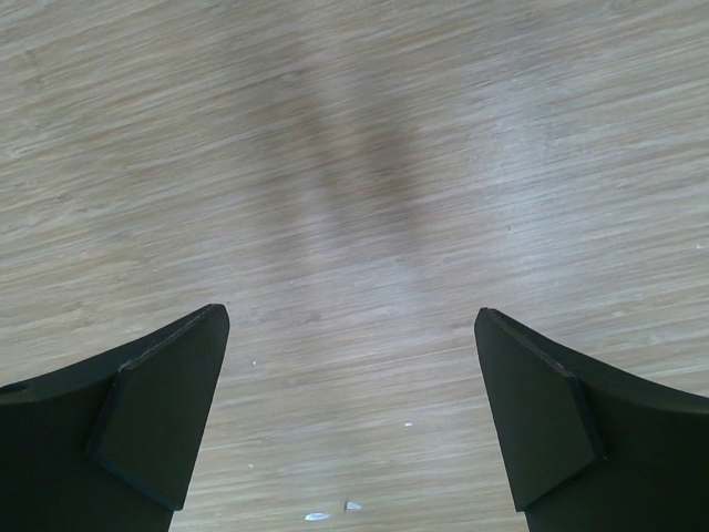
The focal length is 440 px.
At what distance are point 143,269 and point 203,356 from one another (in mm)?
144

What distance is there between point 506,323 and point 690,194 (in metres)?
0.15

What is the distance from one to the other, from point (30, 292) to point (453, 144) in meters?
0.26

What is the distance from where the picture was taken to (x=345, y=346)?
25.3 centimetres

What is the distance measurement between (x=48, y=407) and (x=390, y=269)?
183 mm

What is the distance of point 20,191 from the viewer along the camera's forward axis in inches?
9.31

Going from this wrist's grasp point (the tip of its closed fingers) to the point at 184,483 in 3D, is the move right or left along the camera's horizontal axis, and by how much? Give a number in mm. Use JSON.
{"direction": "left", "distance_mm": 44}

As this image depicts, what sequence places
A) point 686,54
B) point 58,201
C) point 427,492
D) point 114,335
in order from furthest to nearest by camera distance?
1. point 427,492
2. point 114,335
3. point 58,201
4. point 686,54

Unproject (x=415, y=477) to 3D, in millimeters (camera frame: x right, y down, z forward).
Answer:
(39, 139, 284)

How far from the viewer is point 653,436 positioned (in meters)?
0.06

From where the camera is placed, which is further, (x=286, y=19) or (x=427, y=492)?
(x=427, y=492)

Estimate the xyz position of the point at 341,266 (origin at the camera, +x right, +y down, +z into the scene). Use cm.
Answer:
(-0.8, 0.1, 23.7)

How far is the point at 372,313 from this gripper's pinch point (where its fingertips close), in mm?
96

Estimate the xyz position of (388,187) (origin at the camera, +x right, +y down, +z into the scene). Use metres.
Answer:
(0.016, -0.039, 0.220)

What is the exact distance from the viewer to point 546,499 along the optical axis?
95 mm

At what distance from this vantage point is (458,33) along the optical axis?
0.635 feet

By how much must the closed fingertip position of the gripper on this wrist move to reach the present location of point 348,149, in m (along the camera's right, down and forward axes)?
(-0.001, -0.076, 0.065)

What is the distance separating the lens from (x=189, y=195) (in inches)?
9.04

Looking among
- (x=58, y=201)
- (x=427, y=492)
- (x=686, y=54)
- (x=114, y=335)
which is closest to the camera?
(x=686, y=54)

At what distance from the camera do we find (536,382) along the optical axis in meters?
0.10

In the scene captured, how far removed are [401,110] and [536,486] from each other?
6.52 inches

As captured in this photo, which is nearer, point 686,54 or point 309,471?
point 686,54

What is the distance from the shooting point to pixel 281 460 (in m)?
0.29

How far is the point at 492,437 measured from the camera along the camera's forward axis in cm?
26.8

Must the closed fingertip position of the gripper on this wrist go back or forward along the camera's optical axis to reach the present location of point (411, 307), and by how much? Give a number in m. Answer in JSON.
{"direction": "forward", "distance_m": 0.092}

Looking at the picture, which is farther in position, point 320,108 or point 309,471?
point 309,471

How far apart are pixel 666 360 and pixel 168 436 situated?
257 millimetres
